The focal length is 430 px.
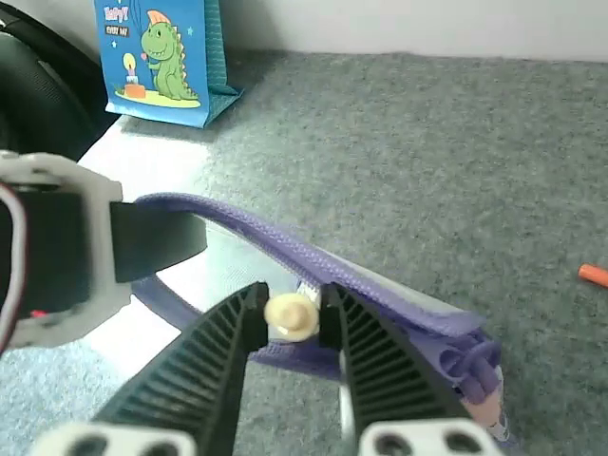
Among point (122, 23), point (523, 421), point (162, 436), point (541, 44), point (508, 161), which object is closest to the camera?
point (162, 436)

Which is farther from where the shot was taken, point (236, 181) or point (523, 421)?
point (236, 181)

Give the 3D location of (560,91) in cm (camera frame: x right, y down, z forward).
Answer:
(21.7, -12.1, 37.9)

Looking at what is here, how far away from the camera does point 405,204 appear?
36.8 cm

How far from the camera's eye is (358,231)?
369mm

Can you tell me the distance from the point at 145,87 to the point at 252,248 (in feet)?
0.950

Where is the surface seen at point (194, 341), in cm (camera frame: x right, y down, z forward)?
(-2.8, 2.7, 10.2)

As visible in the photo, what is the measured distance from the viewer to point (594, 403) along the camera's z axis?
246mm

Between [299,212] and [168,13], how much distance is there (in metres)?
0.276

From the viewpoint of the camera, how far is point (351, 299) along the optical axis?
4.92 inches

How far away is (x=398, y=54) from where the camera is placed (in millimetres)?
484

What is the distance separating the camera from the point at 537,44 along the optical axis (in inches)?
15.85

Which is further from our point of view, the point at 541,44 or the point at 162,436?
the point at 541,44

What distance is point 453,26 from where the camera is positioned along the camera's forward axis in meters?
0.427

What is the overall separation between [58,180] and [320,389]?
0.245m

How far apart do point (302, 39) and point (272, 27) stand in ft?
0.140

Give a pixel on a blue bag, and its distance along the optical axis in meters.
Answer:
[161, 62], 0.513 meters

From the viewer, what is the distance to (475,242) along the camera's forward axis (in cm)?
32.6
